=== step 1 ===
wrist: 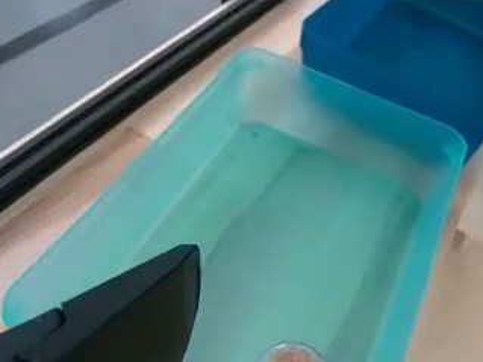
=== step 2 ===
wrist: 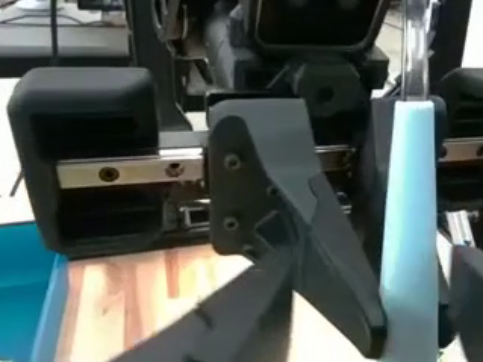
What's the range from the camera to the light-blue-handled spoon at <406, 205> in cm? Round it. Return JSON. {"value_cm": 10}
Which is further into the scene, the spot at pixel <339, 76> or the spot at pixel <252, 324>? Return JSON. {"value": "spot at pixel <339, 76>"}
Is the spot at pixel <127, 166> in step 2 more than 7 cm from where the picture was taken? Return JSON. {"value": true}
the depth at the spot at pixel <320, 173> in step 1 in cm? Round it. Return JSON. {"value_cm": 40}
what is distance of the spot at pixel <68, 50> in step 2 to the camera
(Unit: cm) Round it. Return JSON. {"value_cm": 99}
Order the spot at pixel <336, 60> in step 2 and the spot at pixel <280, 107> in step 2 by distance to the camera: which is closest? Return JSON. {"value": "spot at pixel <280, 107> in step 2"}
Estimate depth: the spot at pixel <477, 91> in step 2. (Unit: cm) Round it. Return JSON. {"value_cm": 17}
